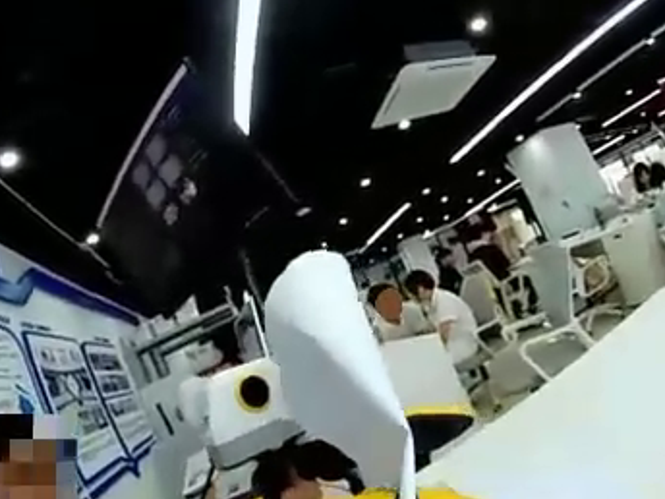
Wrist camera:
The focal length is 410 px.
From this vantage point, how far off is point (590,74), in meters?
about 4.33 meters

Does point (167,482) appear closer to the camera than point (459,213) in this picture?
yes

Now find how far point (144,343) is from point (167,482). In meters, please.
about 3.62 meters

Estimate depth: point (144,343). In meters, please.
about 4.80 meters

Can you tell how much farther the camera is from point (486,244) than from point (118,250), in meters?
about 3.42 meters

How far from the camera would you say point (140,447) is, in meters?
about 3.24 meters

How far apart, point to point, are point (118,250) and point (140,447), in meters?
about 3.14 meters

